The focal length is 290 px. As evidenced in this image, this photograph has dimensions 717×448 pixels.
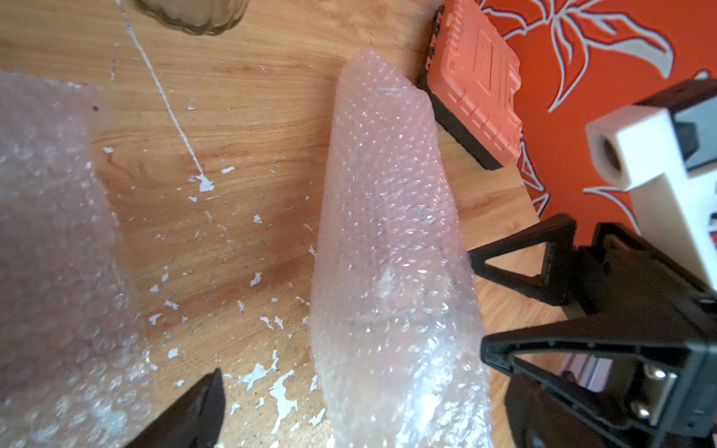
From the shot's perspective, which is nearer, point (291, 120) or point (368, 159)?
point (368, 159)

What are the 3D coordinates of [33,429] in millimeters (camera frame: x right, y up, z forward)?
(-152, -90, 143)

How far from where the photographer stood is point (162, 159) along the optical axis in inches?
8.16

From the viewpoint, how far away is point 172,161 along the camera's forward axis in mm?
210

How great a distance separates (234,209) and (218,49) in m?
0.14

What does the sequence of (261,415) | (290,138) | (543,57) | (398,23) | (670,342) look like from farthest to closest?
(543,57), (398,23), (290,138), (261,415), (670,342)

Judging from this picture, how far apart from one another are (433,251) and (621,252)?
113 mm

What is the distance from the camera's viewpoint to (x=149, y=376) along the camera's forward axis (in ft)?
0.56

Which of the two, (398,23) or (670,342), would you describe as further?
(398,23)

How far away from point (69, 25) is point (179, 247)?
15.6 centimetres

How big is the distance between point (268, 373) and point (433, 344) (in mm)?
123

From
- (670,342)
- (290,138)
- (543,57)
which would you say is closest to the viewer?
(670,342)

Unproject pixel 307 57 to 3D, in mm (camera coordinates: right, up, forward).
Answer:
(-54, 167, 315)

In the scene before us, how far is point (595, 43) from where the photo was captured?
0.50 metres

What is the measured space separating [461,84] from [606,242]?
274mm

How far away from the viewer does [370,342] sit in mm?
151

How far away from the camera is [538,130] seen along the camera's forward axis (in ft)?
1.94

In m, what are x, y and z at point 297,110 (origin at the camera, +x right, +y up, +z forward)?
(-0.059, 0.104, 0.287)

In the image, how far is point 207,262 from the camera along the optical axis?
0.20 meters

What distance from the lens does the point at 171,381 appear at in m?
0.18

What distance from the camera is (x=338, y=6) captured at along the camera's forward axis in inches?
14.59

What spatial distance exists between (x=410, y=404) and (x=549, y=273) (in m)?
0.14

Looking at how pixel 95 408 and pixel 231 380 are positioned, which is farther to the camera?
pixel 231 380
